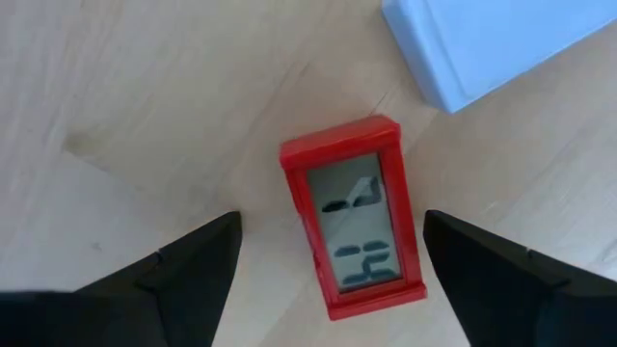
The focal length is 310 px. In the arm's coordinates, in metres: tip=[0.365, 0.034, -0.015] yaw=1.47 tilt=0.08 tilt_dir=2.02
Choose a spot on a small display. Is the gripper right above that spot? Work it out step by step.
Small display: pixel (345, 182)
Going straight down, the gripper lands at: (337, 225)
Gap right in the picture ≈ -0.001 m
Gap up in the picture ≈ 0.022 m
Picture right, in the arm's axes = (cos(yaw), sin(yaw)) = (cos(1.47), sin(1.47)) = (0.101, 0.995)
Picture up, in the arm's axes = (-sin(yaw), cos(yaw)) = (-0.995, 0.101)
Move = gap right · picture right + gap up · picture up = -0.001 · (0.101, 0.995) + 0.022 · (-0.995, 0.101) = (-0.022, 0.001) m
New position = tip + move = (0.365, 0.034) + (-0.022, 0.001) = (0.343, 0.035) m
Distance to move = √((-0.022)² + 0.001²) = 0.022 m
Lined up (within 0.02 m)? 0.022 ≥ 0.02, so no
